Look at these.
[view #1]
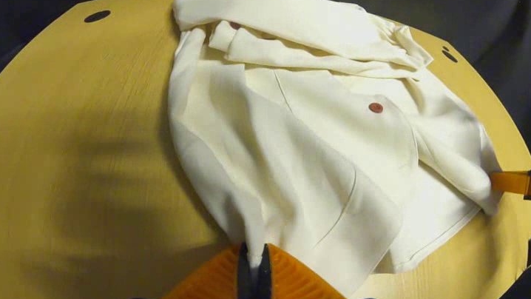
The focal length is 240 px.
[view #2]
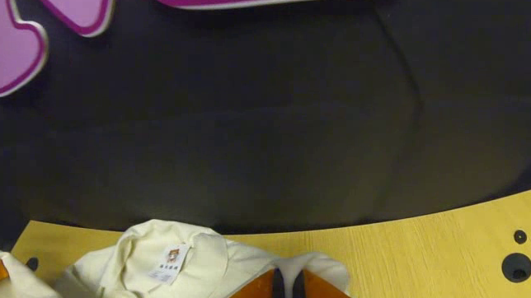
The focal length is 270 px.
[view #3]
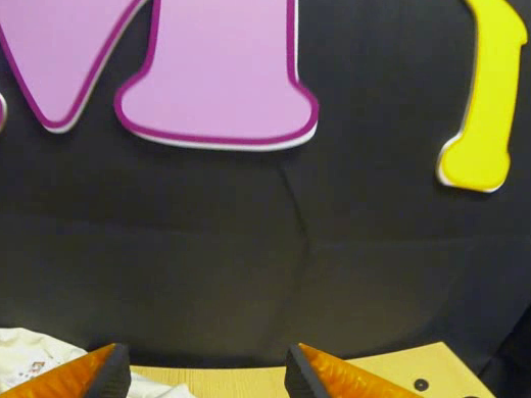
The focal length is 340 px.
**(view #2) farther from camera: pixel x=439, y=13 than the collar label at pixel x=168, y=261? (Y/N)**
N

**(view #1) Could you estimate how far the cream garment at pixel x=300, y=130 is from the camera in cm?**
The cream garment at pixel x=300, y=130 lies at roughly 18.8 centimeters from the camera.

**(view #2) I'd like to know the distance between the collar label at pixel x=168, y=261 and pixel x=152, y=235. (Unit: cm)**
The direct distance between the collar label at pixel x=168, y=261 and pixel x=152, y=235 works out to 6.2 centimeters.

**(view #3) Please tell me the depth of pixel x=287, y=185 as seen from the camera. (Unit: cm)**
The depth of pixel x=287, y=185 is 30.0 centimeters.

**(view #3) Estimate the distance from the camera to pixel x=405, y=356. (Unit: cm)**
The camera is separated from pixel x=405, y=356 by 44.5 centimeters.

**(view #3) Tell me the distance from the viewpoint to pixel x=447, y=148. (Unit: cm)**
The estimated depth of pixel x=447, y=148 from the camera is 33.5 centimeters.

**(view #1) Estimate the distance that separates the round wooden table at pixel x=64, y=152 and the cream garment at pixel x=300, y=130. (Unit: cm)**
The distance from the round wooden table at pixel x=64, y=152 to the cream garment at pixel x=300, y=130 is 22.0 centimeters.

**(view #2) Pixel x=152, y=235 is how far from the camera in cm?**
As far as I can tell, pixel x=152, y=235 is 37.1 centimeters from the camera.

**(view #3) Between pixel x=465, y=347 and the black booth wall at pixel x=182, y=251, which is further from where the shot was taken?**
Of the black booth wall at pixel x=182, y=251 and pixel x=465, y=347, the one with the larger depth is pixel x=465, y=347.

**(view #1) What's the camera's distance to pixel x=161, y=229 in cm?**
From the lens, pixel x=161, y=229 is about 14.4 centimeters away.

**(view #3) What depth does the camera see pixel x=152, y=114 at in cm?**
Pixel x=152, y=114 lies at roughly 23.8 centimeters from the camera.

